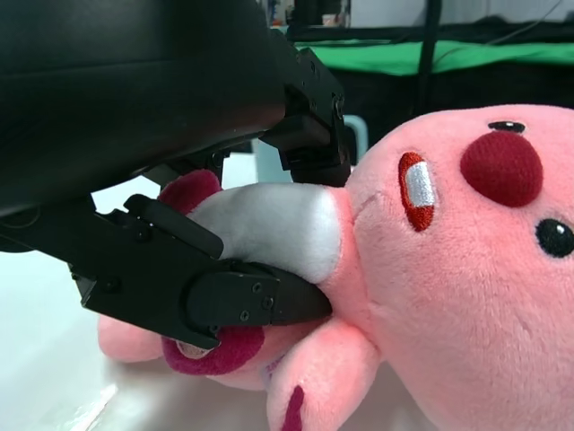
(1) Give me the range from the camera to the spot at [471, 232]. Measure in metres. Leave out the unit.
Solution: 0.080
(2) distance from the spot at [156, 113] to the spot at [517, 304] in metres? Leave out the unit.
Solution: 0.081
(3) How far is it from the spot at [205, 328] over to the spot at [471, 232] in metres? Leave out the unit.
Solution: 0.070
